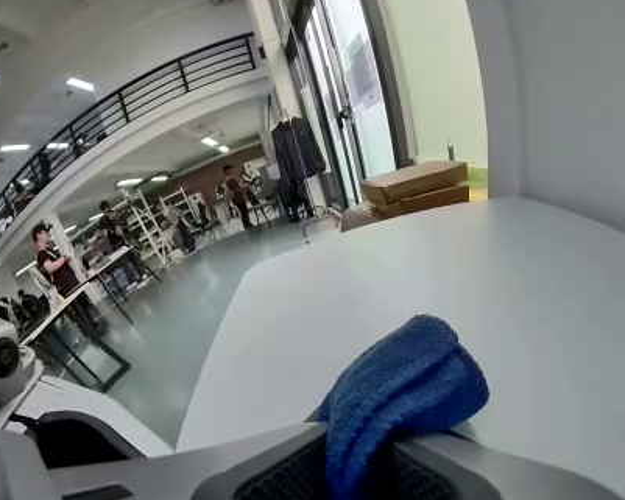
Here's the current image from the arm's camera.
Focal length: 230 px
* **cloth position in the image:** (x=391, y=383)
